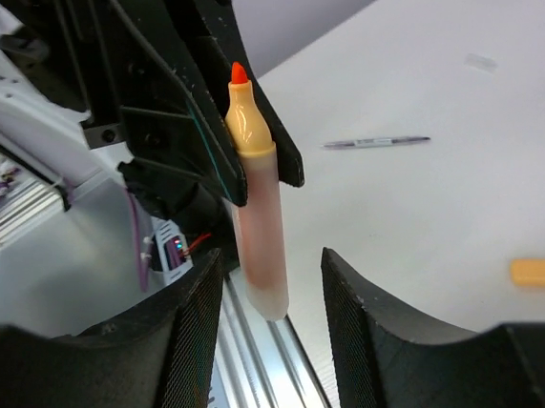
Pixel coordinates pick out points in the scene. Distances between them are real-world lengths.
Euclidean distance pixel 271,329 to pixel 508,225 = 262 millimetres
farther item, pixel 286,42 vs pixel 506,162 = Pixel 286,42
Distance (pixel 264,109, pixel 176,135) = 40 millimetres
